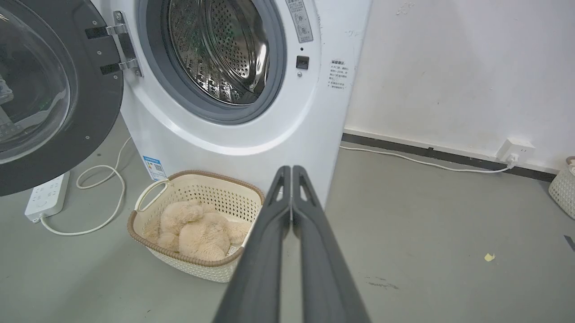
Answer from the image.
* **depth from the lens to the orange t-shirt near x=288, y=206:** No orange t-shirt in view.
